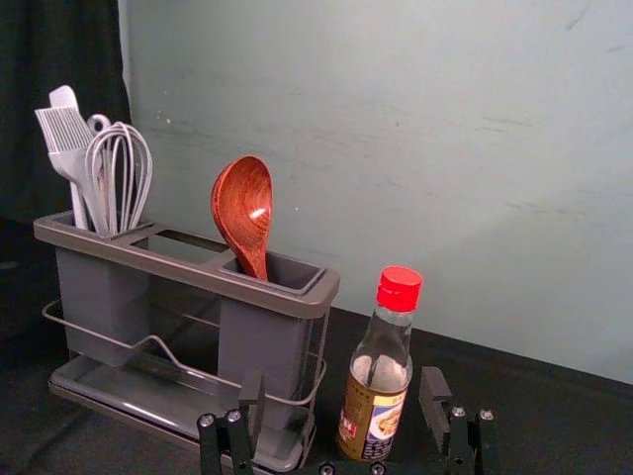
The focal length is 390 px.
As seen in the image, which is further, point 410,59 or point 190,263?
point 410,59

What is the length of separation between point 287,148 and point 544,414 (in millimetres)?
631

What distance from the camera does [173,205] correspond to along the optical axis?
36.86 inches

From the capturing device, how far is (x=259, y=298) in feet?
0.803

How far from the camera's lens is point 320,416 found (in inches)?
14.60

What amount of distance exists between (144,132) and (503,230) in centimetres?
80.6

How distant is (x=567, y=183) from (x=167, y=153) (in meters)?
0.826

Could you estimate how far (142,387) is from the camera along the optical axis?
353mm

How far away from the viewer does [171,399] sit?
0.344 meters

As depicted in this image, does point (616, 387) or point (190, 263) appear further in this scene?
point (616, 387)

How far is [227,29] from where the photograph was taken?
77.3 cm

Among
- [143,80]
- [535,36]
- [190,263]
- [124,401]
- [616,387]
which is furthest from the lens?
[143,80]

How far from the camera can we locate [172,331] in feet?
1.510

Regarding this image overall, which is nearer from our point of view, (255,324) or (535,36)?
(255,324)

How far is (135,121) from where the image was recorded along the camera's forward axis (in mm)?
893

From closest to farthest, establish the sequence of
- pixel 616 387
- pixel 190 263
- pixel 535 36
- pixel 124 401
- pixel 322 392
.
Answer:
pixel 190 263, pixel 124 401, pixel 322 392, pixel 616 387, pixel 535 36

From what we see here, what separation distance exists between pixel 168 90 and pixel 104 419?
2.367 ft

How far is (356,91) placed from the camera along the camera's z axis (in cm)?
74.4

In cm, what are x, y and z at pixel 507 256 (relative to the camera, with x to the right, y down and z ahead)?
(37.8, 3.6, 76.4)

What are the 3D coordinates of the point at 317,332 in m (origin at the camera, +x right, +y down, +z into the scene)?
(0.003, 0.120, 0.496)

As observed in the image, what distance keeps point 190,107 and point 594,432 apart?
864 mm

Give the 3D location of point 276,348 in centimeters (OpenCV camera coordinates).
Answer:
(-2.7, 7.5, 26.3)

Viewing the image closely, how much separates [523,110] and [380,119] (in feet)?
0.824
